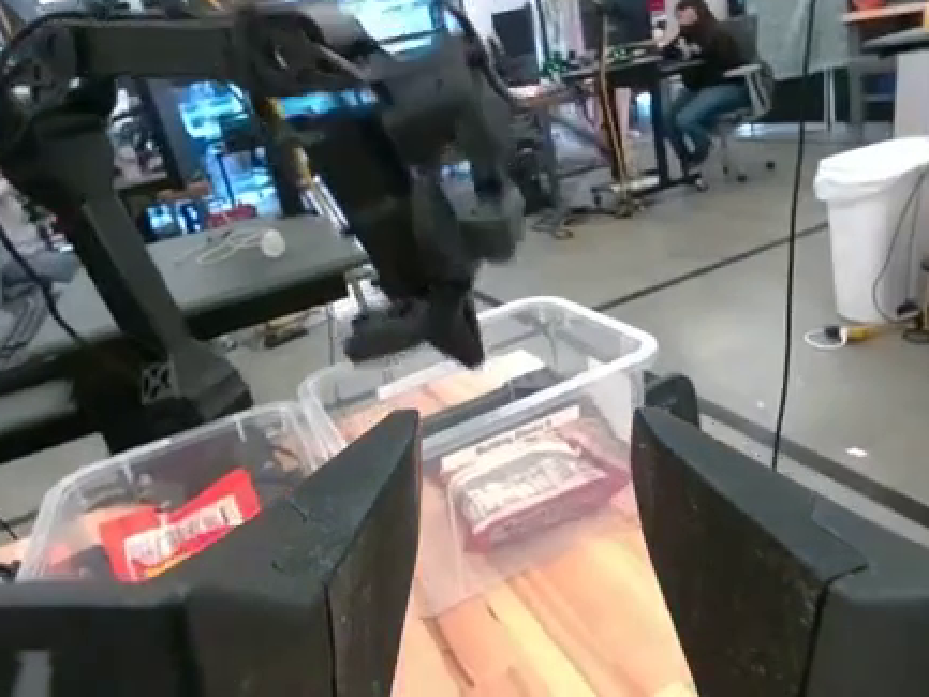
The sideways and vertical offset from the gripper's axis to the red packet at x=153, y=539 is 22 cm left and 25 cm down.
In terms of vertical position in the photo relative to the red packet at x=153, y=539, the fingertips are further up.
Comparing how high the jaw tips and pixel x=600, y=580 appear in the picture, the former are higher.
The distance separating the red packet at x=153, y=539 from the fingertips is 44 cm.
